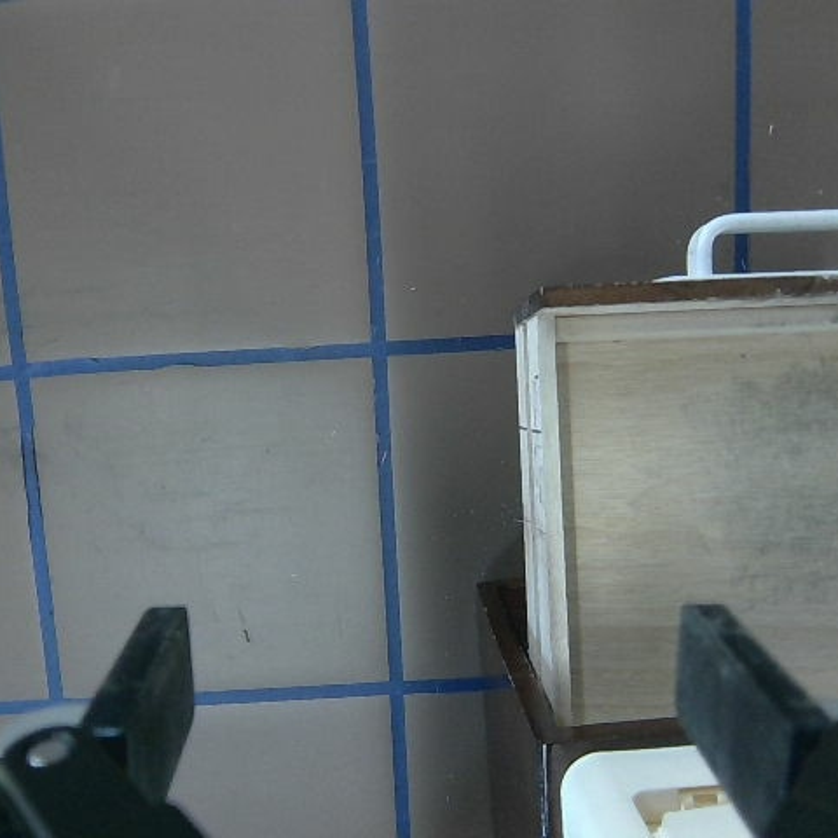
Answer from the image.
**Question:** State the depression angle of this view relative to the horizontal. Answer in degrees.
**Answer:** 82°.

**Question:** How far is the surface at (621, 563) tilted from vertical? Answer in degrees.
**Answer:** 83°.

